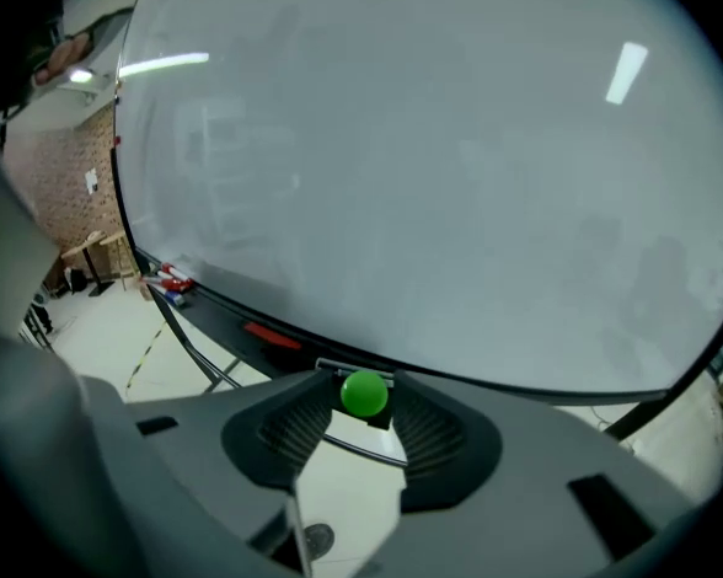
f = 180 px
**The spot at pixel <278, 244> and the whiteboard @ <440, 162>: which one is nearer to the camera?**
whiteboard @ <440, 162>

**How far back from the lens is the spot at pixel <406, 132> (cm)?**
15.7

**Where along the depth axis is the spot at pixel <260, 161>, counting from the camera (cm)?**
23.3

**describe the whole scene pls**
A large, mostly blank whiteboard on a stand fills most of the view, with markers and a flat red item on its dark tray. A gripper with dark ribbed fingers is in front, with a round green object at its fingertips. Behind the board on the left there's a brick wall, some wooden furniture and a pale floor.

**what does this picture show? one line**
A wrist-camera view of a gripper with a round green object at its fingertips, in front of a big whiteboard.

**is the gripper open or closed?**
Partly closed, fingertips around something

